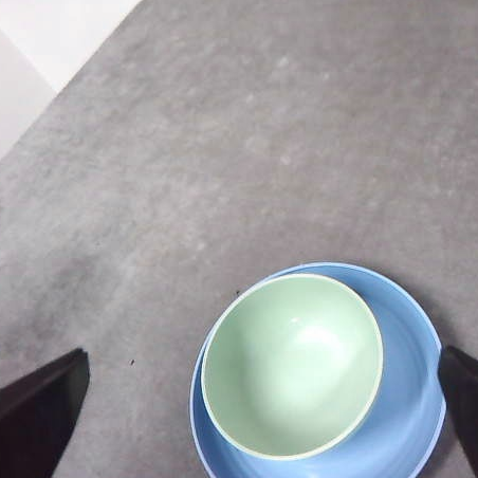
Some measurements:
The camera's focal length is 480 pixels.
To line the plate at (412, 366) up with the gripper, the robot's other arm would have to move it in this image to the left.
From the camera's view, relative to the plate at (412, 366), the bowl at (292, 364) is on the left.
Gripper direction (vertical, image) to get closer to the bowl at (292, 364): down.
